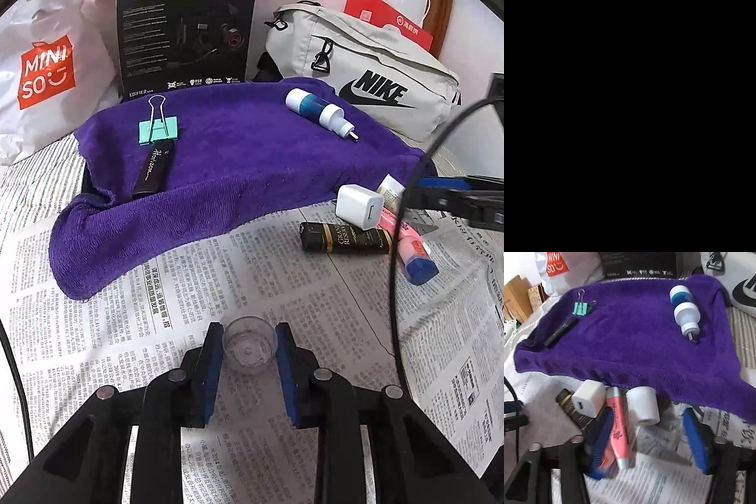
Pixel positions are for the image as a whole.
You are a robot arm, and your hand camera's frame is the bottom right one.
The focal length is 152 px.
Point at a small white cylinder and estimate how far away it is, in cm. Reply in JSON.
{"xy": [643, 406], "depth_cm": 13.0}
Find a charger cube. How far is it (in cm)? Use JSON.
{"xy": [589, 401], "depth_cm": 13.4}
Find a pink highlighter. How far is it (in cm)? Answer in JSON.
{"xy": [618, 425], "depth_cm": 13.8}
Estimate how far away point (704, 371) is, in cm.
16.4
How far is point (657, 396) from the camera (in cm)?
16.1
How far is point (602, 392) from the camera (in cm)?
15.3
